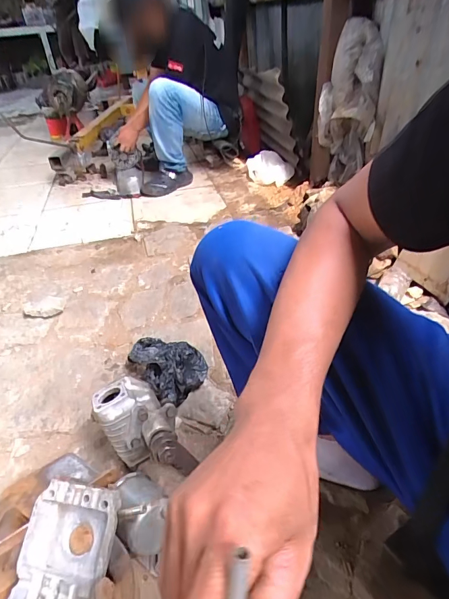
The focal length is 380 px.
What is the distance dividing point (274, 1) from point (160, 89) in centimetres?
85.2

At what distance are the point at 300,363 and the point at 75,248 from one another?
4.347ft

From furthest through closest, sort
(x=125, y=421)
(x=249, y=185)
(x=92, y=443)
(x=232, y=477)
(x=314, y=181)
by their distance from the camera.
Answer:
(x=249, y=185), (x=314, y=181), (x=92, y=443), (x=125, y=421), (x=232, y=477)

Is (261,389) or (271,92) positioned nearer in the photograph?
(261,389)

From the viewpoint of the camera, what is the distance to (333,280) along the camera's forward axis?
31.1cm

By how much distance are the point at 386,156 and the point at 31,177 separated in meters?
2.630

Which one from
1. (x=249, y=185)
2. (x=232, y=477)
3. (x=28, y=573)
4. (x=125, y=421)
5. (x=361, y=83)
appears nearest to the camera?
(x=232, y=477)

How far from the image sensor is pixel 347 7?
1.203 meters

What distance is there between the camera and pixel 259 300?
15.88 inches

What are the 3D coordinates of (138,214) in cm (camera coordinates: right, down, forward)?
(-36.2, -35.7, 161.8)

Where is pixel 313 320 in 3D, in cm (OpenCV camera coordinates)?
(6.5, 1.5, 28.3)

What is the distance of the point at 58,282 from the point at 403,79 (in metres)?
1.198

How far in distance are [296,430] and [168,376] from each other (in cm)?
60.6

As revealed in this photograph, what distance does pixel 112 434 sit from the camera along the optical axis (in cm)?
66.5

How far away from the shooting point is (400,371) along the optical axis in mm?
399

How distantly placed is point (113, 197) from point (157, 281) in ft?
2.549

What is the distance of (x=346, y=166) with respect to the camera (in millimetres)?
1455

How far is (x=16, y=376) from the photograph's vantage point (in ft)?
3.003

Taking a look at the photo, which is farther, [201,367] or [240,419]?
[201,367]

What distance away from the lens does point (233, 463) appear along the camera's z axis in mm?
201

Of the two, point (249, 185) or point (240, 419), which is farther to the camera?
point (249, 185)

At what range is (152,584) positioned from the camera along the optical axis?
58.4 cm

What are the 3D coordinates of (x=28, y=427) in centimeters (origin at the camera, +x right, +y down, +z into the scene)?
(-40.3, 26.3, 78.9)
